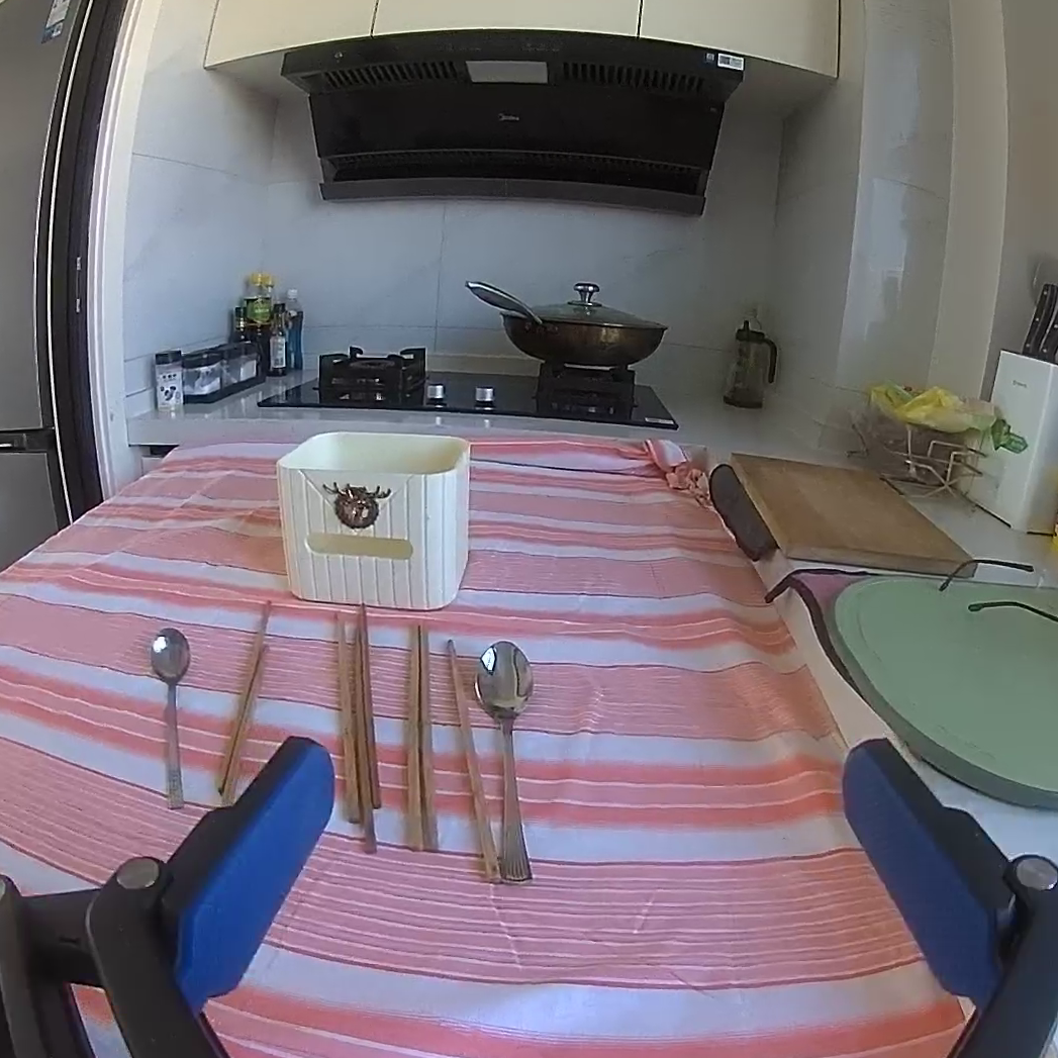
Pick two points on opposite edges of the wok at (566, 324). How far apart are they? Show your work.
Actual size ≈ 30.1 cm
Endpoints: (503, 324), (664, 325)
Size in the image = √((664 − 503)² + (325 − 324)²) = 161 px
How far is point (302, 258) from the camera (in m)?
1.323
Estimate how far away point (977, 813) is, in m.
0.268
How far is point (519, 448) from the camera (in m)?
0.912
